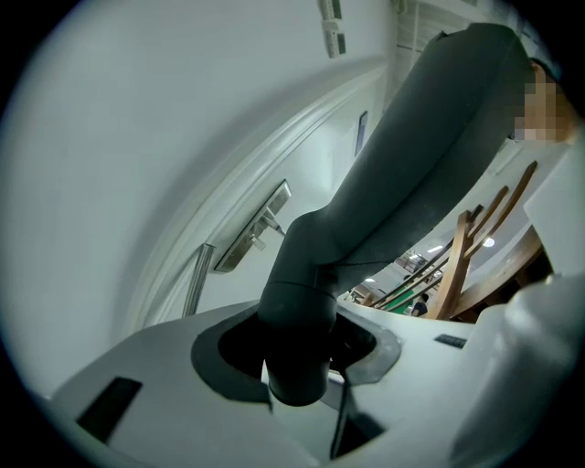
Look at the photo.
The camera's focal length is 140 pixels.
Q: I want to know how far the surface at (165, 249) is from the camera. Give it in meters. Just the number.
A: 0.188
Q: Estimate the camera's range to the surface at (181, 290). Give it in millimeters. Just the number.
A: 269
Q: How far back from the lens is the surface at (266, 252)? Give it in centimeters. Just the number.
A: 55.0
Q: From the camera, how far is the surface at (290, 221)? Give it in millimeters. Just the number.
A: 574
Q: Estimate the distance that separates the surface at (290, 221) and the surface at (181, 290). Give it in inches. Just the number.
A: 17.4
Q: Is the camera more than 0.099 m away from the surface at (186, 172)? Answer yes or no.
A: yes
